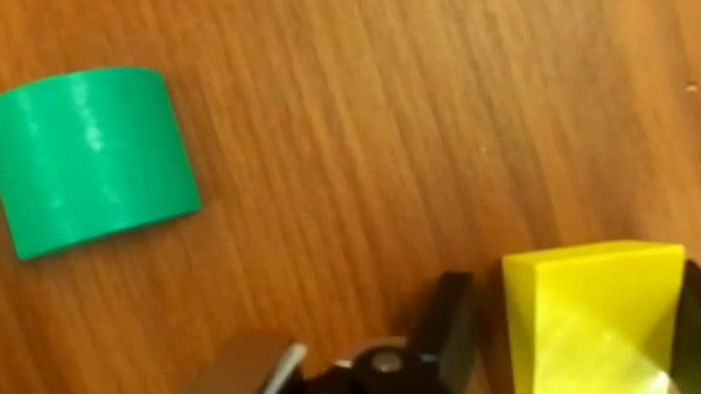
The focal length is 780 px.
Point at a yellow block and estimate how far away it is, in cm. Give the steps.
Pixel: (590, 293)
Opposite edges: (512, 361), (668, 363)
Size in pixels = sqrt((668 - 512)^2 + (363 - 361)^2) = 156 px
Physical size: about 3.2 cm
Depth = focal length * physical size / size in pixels = 780 * 3.2 / 156 = 16.0 cm
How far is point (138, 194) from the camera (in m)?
0.15
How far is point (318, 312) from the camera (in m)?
0.17
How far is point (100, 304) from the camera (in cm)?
15.8
